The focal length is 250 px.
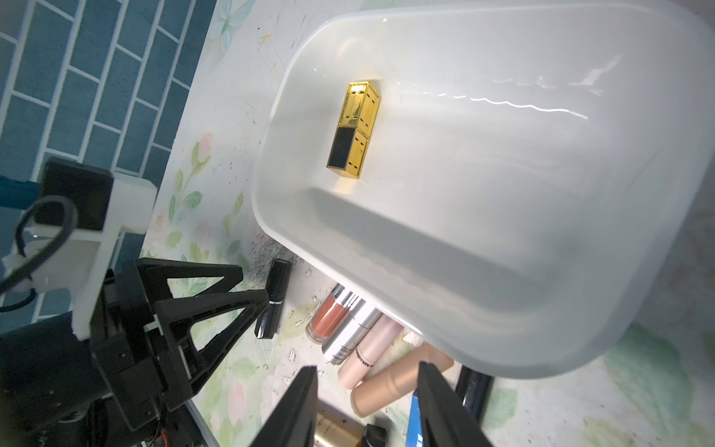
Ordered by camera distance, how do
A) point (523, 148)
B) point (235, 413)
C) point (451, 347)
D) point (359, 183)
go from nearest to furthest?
point (451, 347) → point (523, 148) → point (359, 183) → point (235, 413)

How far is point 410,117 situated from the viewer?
218mm

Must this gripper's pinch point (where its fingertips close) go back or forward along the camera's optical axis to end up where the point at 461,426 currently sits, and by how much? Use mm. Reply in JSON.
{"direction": "back", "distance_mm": 38}

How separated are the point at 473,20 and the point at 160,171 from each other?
613mm

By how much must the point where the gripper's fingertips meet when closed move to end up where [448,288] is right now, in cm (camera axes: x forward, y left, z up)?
(9.1, -6.4, 1.1)

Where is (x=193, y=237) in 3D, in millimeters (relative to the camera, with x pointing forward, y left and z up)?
(379, 253, -8)

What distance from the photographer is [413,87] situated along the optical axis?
0.218 metres

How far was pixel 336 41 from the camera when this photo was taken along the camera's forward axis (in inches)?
7.90

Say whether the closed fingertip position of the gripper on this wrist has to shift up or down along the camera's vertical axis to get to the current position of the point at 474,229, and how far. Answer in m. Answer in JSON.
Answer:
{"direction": "up", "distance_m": 0.052}

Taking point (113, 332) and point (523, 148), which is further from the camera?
point (523, 148)

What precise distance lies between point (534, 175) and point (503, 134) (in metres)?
0.035

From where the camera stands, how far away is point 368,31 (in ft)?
0.620

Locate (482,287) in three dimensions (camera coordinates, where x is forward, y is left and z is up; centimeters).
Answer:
(17.5, -8.5, -3.6)

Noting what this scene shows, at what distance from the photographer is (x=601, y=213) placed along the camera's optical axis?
0.148 m

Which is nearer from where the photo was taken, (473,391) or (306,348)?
(473,391)

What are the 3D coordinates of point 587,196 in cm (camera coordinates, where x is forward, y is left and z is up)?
(15.3, -13.7, 2.0)

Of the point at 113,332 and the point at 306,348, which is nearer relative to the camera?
the point at 113,332

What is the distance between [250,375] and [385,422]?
0.163 metres

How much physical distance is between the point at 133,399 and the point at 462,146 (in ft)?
0.879

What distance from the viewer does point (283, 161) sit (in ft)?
0.746

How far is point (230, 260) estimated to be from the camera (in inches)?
12.76

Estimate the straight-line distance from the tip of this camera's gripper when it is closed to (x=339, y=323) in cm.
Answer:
11.4

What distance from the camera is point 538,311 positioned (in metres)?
0.159

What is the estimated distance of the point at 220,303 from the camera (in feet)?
0.593

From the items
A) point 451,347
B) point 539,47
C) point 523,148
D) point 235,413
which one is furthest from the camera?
point 235,413

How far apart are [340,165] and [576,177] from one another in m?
0.166

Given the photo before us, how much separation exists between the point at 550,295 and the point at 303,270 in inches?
8.10
